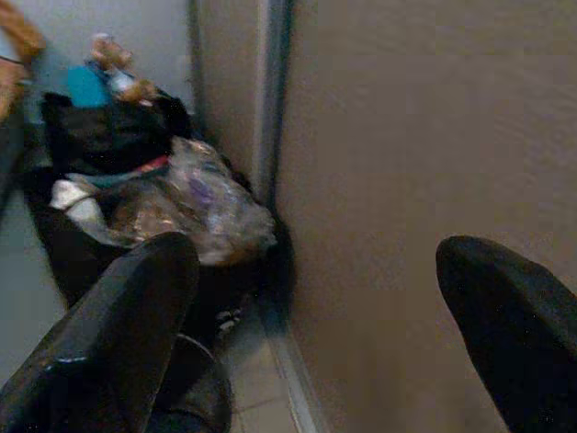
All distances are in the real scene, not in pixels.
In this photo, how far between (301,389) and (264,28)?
63.3 centimetres

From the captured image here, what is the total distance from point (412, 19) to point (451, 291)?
25.3 cm

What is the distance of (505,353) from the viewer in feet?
0.25

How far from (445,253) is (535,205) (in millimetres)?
151

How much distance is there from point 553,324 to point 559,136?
17.2 centimetres

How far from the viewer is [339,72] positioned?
0.40 metres

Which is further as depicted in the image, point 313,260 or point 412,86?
point 313,260

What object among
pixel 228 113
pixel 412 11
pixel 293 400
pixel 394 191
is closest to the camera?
pixel 412 11

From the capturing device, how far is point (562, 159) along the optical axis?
193 millimetres

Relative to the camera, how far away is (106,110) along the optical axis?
847 millimetres

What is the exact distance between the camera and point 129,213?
0.63 metres

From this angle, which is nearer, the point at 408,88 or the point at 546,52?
the point at 546,52

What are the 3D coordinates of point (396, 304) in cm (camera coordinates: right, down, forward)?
(10.6, 8.7, 36.5)

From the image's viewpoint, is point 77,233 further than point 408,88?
Yes

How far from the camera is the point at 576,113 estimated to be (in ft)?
0.60

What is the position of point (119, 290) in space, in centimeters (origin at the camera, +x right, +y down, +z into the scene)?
(-3.1, 1.4, 6.9)

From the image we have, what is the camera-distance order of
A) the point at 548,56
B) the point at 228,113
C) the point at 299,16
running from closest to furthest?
the point at 548,56
the point at 299,16
the point at 228,113

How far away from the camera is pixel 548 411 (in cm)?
6.5

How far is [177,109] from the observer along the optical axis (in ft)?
3.08

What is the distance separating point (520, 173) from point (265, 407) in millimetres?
651

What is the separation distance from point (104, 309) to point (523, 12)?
246 millimetres

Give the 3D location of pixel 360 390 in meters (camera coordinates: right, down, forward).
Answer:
(0.094, 0.226, 0.483)

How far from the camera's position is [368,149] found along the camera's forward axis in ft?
1.20
